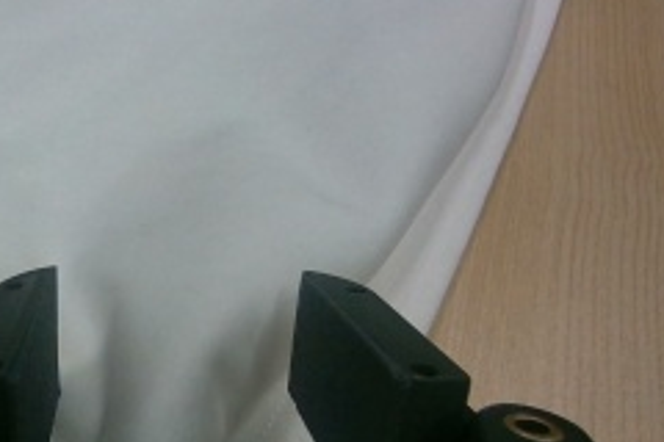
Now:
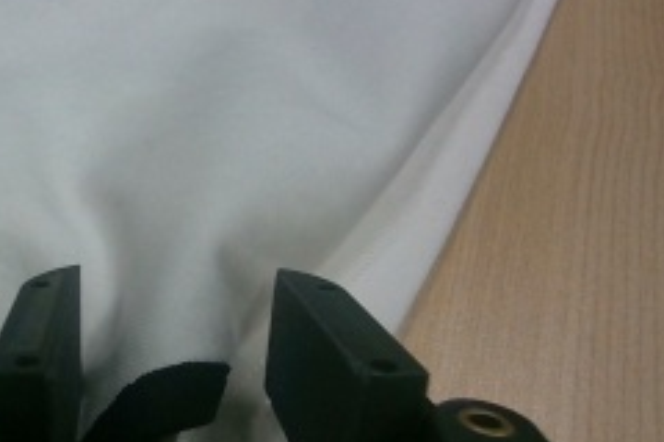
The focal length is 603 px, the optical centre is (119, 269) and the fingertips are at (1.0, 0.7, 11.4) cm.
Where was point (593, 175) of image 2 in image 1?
[574, 253]
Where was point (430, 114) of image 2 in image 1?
[421, 195]
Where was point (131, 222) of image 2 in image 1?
[123, 308]
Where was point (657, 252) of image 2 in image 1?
[637, 335]
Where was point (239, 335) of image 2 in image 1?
[228, 430]
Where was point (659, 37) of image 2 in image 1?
[633, 112]
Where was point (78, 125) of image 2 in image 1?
[72, 202]
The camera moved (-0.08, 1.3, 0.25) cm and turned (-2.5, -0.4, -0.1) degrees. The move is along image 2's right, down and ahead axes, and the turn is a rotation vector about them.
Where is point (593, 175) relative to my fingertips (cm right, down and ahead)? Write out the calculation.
Match in image 1: (574, 253)
Lens distortion: small
Without the rotation = (574, 253) rotated by (2.5, 0.4, 0.1) degrees = (582, 227)
Disparity in y = 227 - 175 = 52 px
Pixels from centre = 227 - 269 = -42 px
Depth = (focal length * move down - pixels from centre * move ahead) / disparity = (603 * 1.3 - (-42) * 0.25) / 52 = (783.9 - (-10.5)) / 52 = 794.4 / 52 = 15.3 cm
Right of the camera ≈ 12.2 cm
Down from the camera ≈ -2.4 cm
Offset = (right, down, depth) - fingertips = (12.2, -2.4, 15.3) - (1.0, 0.7, 11.4) = (11.2, -3.1, 3.9) cm
Between the fingers? no
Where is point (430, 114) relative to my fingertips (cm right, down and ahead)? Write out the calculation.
Match in image 1: (421, 195)
Lens distortion: small
Without the rotation = (421, 195) rotated by (2.5, 0.4, 0.1) degrees = (428, 168)
Disparity in y = 168 - 114 = 54 px
Pixels from centre = 168 - 269 = -101 px
Depth = (focal length * move down - pixels from centre * move ahead) / disparity = (603 * 1.3 - (-101) * 0.25) / 54 = (783.9 - (-25.25)) / 54 = 809.15 / 54 = 15.0 cm
Right of the camera = (x - centre x) * depth / focal length = (430 - 119) * 15.0 / 603 = 7.7 cm
Down from the camera = (y - centre y) * depth / focal length = (114 - 269) * 15.0 / 603 = -3.9 cm
Offset = (right, down, depth) - fingertips = (7.7, -3.9, 15.0) - (1.0, 0.7, 11.4) = (6.7, -4.6, 3.6) cm
Between the fingers? no
